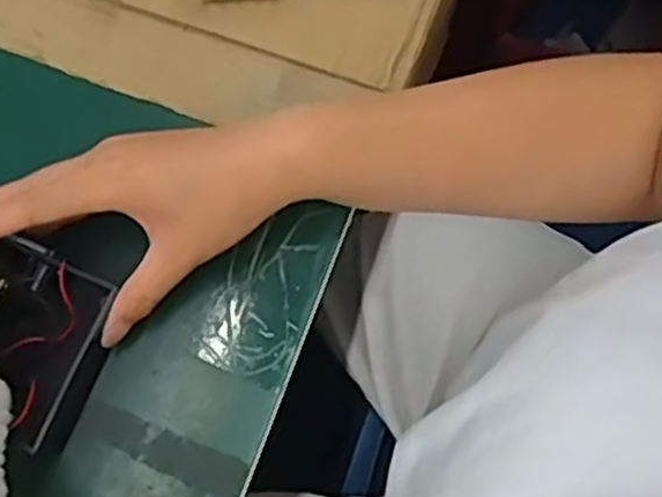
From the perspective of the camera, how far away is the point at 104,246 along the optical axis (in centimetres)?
42.9

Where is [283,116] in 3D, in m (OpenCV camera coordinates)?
(-0.023, -0.063, 0.386)

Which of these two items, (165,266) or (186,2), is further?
(186,2)

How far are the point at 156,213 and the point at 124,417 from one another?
11.2 cm

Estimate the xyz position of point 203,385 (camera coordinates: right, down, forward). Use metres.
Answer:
(-0.065, 0.070, 0.417)

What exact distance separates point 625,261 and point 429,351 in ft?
0.86

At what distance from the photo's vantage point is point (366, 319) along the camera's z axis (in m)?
0.65

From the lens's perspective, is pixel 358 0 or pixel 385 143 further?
pixel 358 0

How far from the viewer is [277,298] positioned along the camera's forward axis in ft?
1.40

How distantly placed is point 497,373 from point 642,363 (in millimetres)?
74

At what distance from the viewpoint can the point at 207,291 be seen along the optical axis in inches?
16.90

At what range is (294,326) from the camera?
0.43 metres

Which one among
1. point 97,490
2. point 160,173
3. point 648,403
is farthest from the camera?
point 97,490

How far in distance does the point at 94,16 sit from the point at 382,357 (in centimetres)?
33.9

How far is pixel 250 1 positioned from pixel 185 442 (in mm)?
244

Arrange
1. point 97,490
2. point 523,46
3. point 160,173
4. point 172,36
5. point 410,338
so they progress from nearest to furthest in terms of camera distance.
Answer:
1. point 160,173
2. point 97,490
3. point 172,36
4. point 410,338
5. point 523,46

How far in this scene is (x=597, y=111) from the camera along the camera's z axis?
40.8 cm

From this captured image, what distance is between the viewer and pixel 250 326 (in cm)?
42.5

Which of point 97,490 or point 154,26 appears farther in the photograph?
point 154,26

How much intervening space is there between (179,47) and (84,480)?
9.36 inches

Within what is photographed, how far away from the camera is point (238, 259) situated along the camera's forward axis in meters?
0.43

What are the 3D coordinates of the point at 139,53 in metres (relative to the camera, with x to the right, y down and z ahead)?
(-0.109, -0.111, 0.452)

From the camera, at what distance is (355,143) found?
1.288ft
